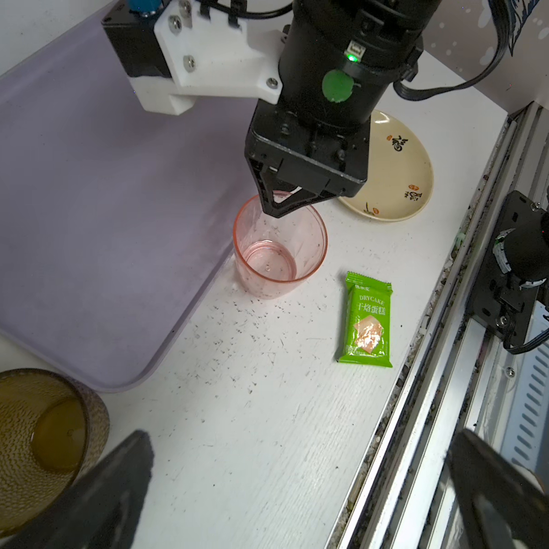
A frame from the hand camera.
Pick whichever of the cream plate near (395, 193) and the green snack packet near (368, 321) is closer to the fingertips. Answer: Of the cream plate near (395, 193) and the green snack packet near (368, 321), the one closer to the gripper's fingertips is the green snack packet.
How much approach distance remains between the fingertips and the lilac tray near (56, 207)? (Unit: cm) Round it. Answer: Projected onto the approach axis, the distance from the fingertips to the lilac tray near (56, 207) comes to 21 centimeters.
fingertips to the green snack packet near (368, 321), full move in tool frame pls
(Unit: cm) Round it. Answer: In the gripper frame, the offset from the fingertips to the green snack packet near (368, 321) is 7 centimeters to the right, 9 centimeters down and 18 centimeters forward.
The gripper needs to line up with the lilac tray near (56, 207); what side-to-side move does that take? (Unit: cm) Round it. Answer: Measured left/right from the fingertips, the lilac tray near (56, 207) sits 22 centimeters to the left.
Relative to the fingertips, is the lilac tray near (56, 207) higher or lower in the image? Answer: The lilac tray near (56, 207) is higher in the image.
